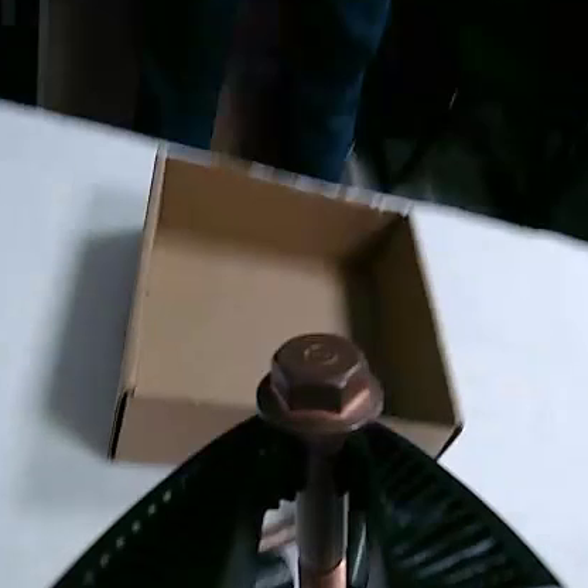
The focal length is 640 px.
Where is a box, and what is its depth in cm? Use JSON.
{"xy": [253, 262], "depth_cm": 41.8}
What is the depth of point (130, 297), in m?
0.373
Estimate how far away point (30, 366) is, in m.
0.316
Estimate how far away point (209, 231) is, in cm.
41.1
